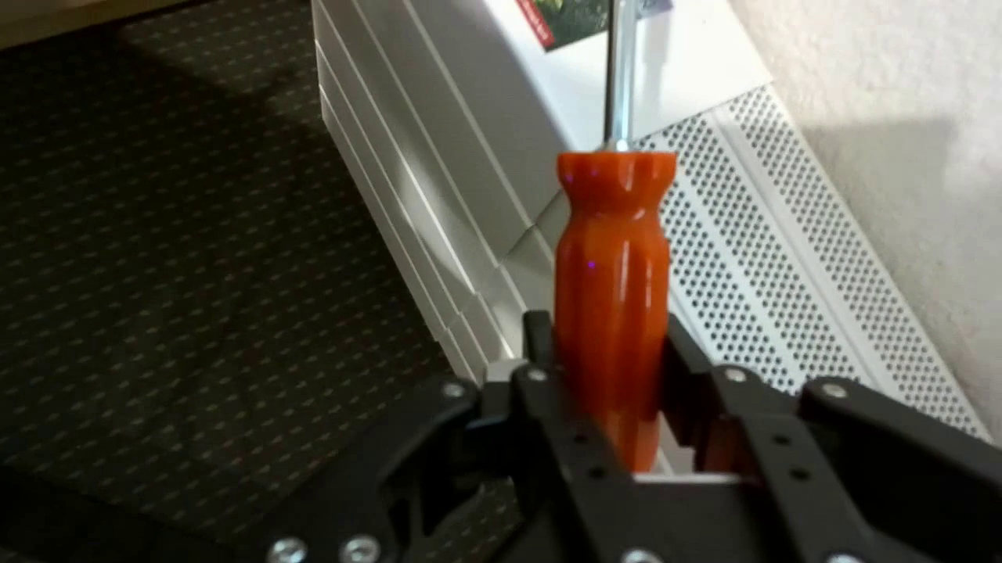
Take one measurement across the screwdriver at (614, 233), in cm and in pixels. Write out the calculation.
Actual size ~ 2.5 cm
Opposite edges: (564, 231), (665, 237)
Apparent size = sqrt((665 - 564)**2 + (237 - 231)**2) = 101 px
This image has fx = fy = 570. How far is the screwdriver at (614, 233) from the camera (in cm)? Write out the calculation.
Depth = focal length * actual size / apparent size = 570 * 2.5 / 101 = 14.1 cm
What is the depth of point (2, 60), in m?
0.80
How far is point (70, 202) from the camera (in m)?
0.78
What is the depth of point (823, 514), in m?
0.08
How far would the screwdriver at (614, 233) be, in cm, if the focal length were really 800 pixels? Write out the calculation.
Depth = focal length * actual size / apparent size = 800 * 2.5 / 101 = 19.8 cm
